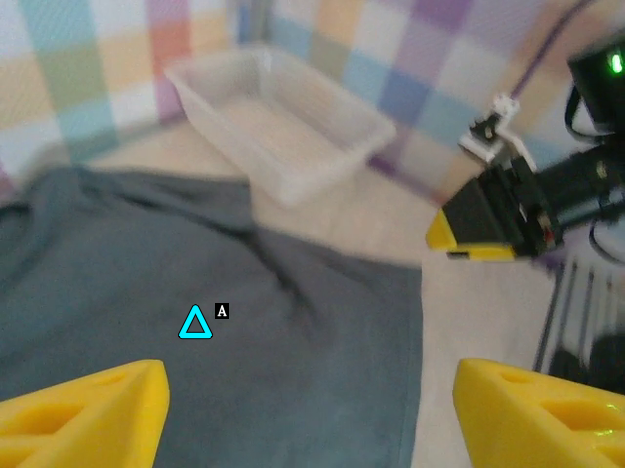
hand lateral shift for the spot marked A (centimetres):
left 14.3
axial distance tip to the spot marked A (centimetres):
29.6
